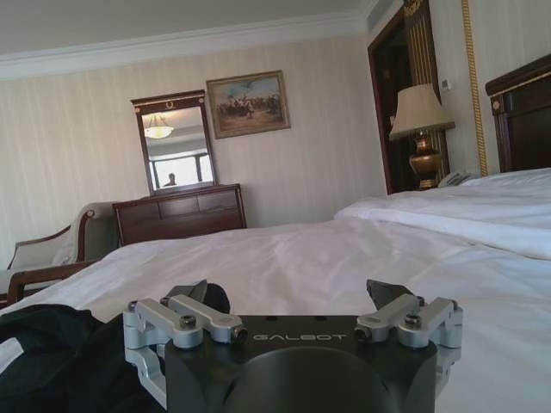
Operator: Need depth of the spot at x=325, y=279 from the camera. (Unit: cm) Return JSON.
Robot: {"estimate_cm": 61.0}
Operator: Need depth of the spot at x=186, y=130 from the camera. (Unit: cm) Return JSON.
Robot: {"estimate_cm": 343.3}
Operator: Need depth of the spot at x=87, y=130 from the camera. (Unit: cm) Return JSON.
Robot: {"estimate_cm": 339.0}
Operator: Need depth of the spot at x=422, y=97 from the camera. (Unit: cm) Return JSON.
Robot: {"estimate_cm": 222.8}
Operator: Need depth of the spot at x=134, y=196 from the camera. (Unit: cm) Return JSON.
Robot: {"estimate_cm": 345.8}
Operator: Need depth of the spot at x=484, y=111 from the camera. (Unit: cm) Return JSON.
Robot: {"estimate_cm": 200.4}
